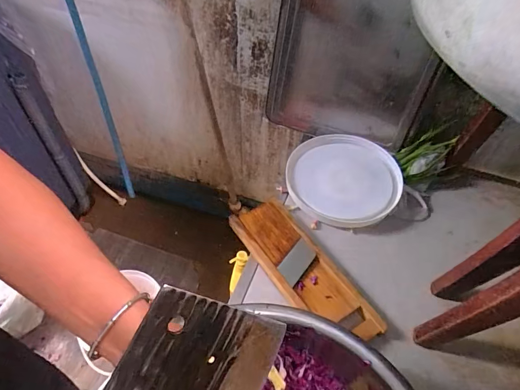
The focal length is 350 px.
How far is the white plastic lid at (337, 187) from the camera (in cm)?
72.0
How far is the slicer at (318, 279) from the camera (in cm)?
58.6
